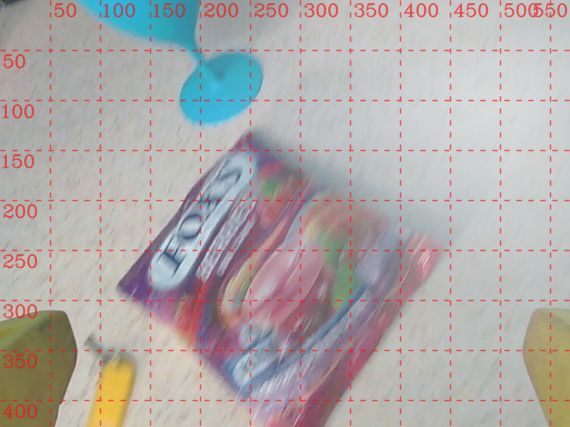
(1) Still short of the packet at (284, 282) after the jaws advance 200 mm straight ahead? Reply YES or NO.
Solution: NO
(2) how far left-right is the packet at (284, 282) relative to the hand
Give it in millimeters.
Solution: left 6 mm
